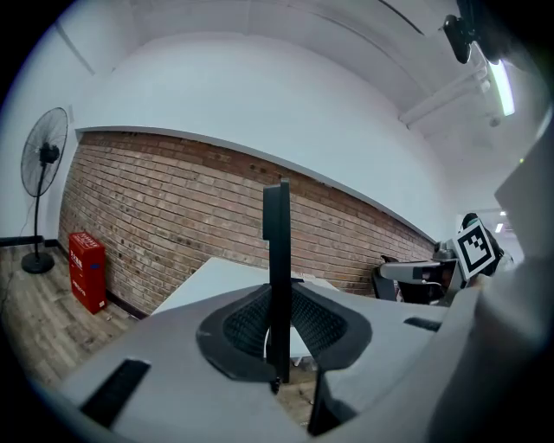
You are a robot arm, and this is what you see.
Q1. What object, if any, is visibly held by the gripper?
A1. No visible object

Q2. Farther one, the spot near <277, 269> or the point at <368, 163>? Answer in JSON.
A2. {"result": "point at <368, 163>"}

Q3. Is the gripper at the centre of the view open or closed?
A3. The gripper appears to be closed.

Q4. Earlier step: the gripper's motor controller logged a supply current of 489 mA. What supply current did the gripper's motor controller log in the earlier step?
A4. The motor controller logged a supply current of 489 mA.

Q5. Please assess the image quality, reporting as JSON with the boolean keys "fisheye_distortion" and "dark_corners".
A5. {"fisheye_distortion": true, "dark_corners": true}

